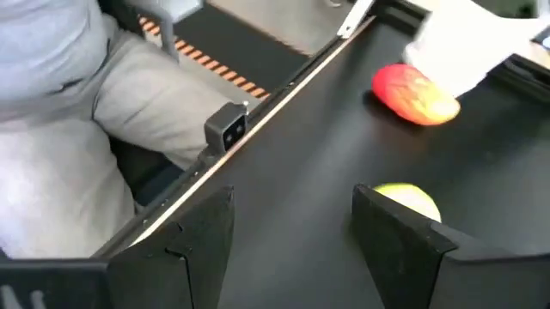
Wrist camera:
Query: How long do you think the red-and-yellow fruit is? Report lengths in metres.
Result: Approximately 0.114 m
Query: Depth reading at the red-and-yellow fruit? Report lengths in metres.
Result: Approximately 0.369 m
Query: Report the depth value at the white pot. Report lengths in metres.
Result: Approximately 0.363 m
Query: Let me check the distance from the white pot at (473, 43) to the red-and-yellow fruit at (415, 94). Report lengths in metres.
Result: Approximately 0.099 m
